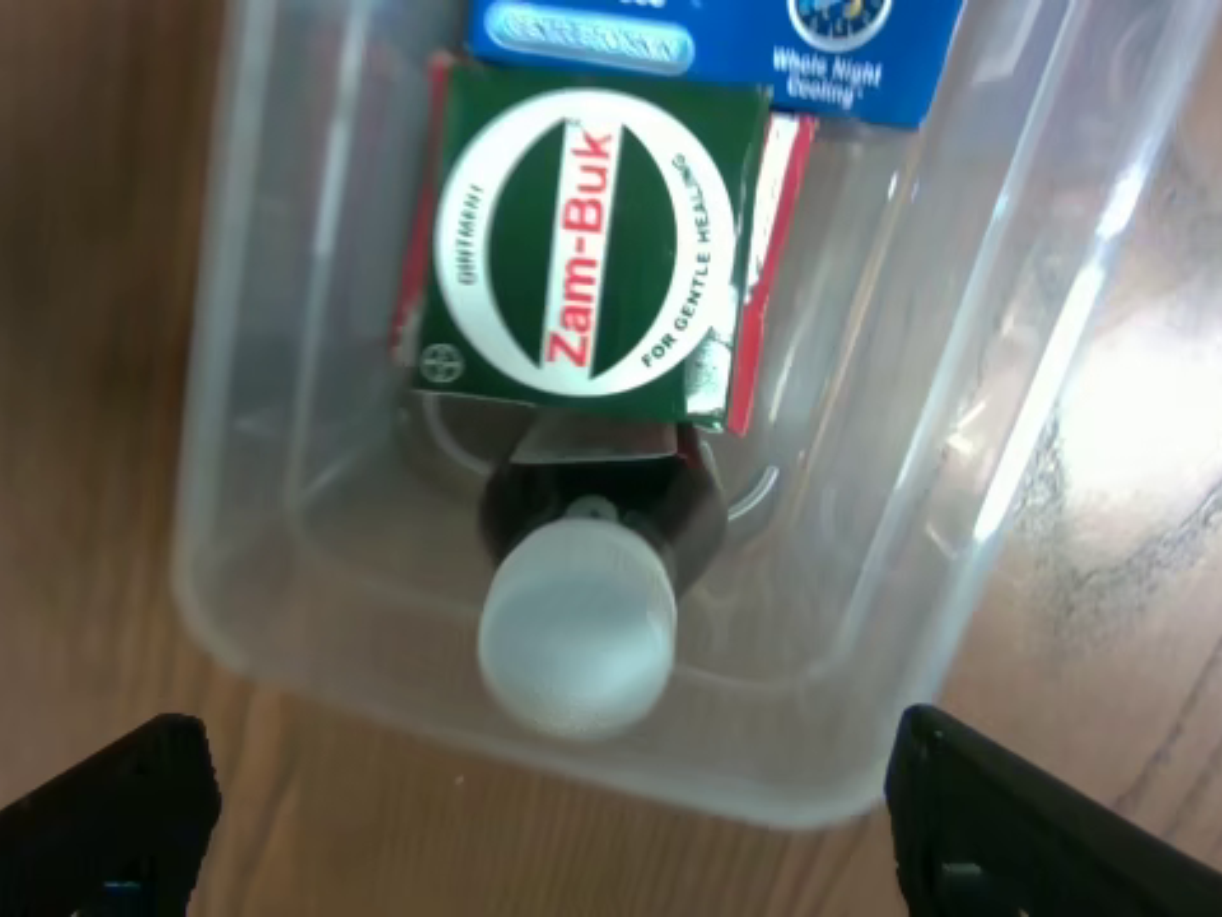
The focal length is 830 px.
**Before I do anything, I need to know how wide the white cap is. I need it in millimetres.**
Roughly 29 mm

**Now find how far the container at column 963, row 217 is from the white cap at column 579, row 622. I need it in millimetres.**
Roughly 156 mm

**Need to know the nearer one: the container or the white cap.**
The white cap

